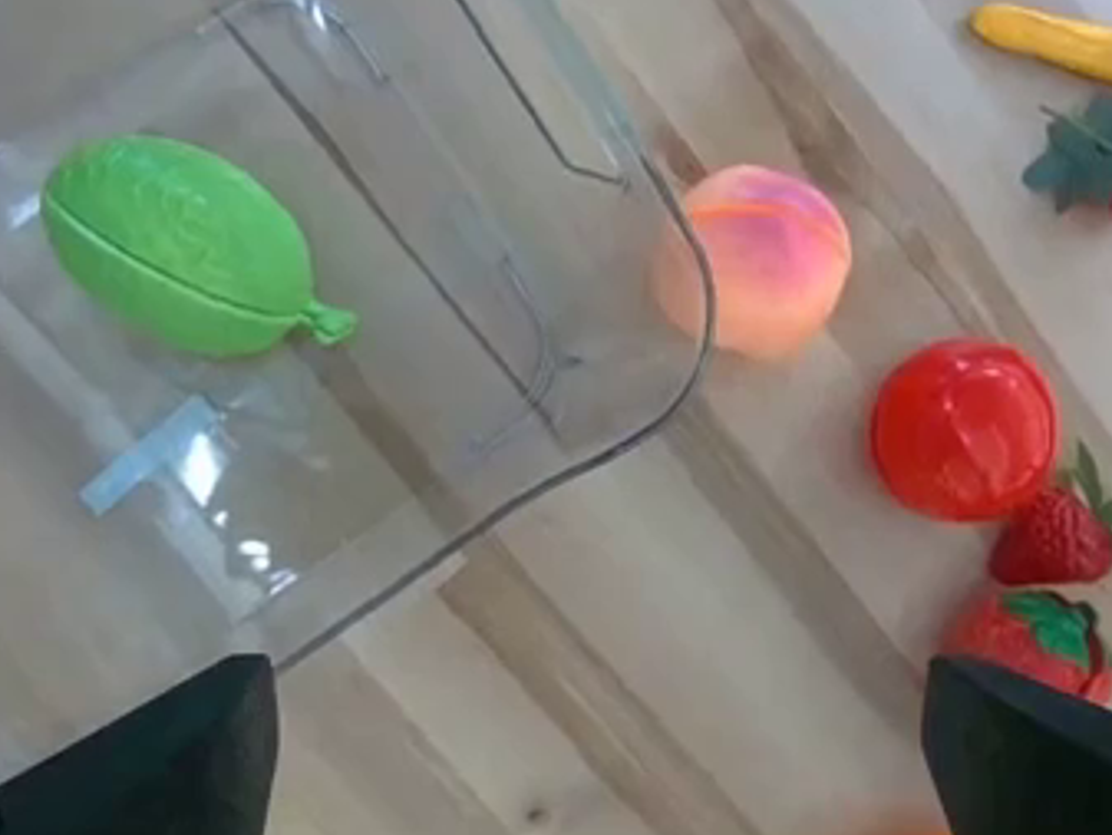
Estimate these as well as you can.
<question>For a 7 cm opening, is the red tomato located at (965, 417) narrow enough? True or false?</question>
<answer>True</answer>
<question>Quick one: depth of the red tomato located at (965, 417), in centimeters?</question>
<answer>30.6 cm</answer>
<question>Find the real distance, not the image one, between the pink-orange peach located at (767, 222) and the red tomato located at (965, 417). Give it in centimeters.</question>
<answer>8.0 cm</answer>
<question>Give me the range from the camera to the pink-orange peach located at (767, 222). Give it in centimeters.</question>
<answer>28.9 cm</answer>
